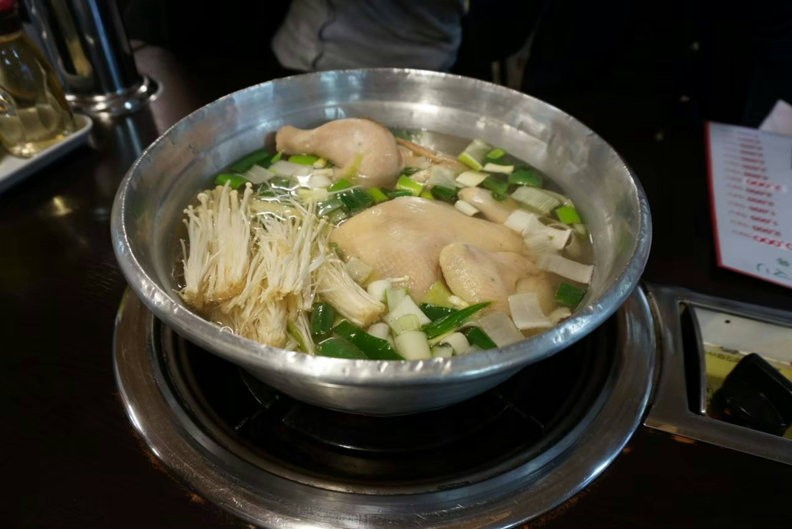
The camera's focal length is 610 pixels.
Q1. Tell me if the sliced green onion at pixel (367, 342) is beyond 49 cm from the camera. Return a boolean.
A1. false

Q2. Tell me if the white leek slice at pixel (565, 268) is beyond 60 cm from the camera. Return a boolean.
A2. false

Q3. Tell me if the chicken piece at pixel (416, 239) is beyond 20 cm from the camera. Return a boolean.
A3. true

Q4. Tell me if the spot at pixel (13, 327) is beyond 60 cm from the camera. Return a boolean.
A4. false

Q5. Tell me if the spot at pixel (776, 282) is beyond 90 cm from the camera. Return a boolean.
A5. false

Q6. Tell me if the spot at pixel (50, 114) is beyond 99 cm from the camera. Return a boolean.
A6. false

